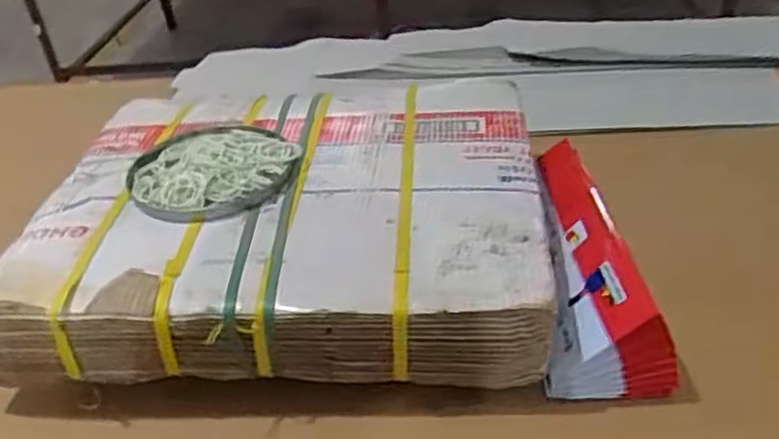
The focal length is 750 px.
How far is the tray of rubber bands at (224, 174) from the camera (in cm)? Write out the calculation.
Opposite edges: (125, 187), (302, 151)
Physical size ≈ 18.4 cm
Apparent size = √((302 - 125)² + (187 - 151)²) = 181 px
Depth = focal length · physical size / apparent size = 750 · 18.4 / 181 = 76.2 cm
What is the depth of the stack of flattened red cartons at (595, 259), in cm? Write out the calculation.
Opposite edges: (568, 139), (577, 399)
Physical size ≈ 25.3 cm
Apparent size = √((577 - 568)² + (399 - 139)²) = 260 px
Depth = focal length · physical size / apparent size = 750 · 25.3 / 260 = 73.0 cm
